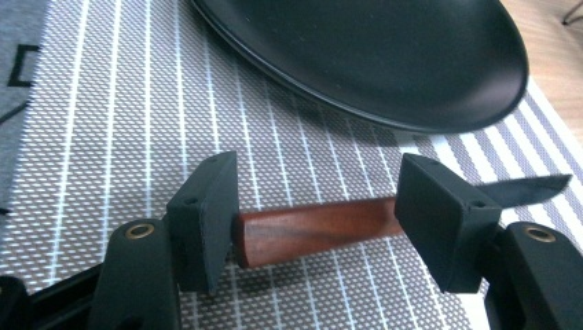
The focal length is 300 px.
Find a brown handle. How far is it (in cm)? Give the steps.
Location: (279, 235)
Edge pixels: (312, 206), (320, 251)
Apparent size = √((320 − 312)² + (251 − 206)²) = 46 px
Physical size ≈ 1.6 cm
Depth = focal length × physical size ÷ apparent size = 300 × 1.6 ÷ 46 = 10.4 cm
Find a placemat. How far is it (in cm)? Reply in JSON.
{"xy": [150, 99], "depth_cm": 12.3}
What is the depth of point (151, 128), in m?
0.12
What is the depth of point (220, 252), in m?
0.08
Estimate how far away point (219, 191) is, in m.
0.08
